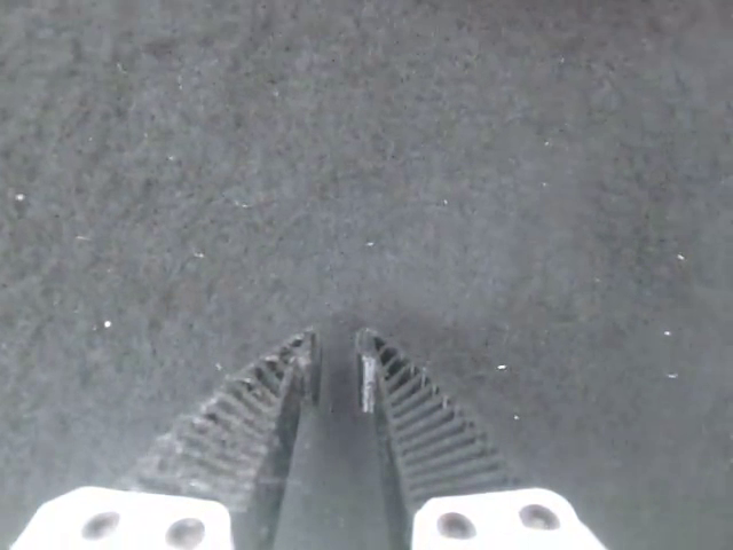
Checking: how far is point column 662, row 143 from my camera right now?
14.9cm
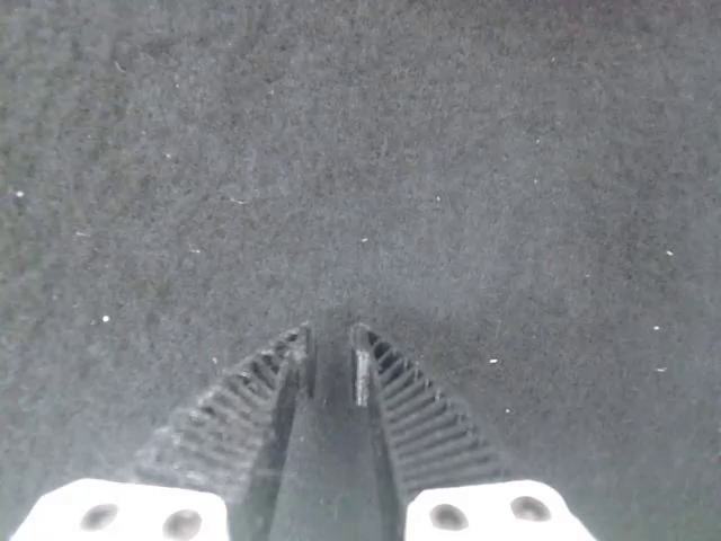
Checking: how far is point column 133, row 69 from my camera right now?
14.5cm
